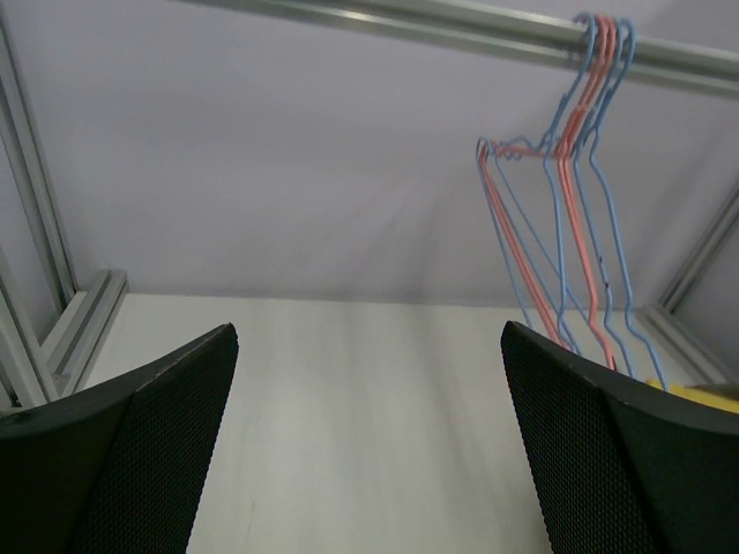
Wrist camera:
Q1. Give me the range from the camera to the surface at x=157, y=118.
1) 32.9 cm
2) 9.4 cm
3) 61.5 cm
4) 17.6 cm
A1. 3

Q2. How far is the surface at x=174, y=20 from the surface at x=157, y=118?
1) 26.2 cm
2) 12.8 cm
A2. 2

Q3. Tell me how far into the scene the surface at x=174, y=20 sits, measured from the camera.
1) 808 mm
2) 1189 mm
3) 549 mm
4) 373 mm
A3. 3

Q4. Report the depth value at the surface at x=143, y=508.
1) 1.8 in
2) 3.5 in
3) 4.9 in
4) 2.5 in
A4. 2

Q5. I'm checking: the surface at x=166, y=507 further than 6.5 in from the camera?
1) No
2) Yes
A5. 1

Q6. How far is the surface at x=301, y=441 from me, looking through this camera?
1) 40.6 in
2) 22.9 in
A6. 2

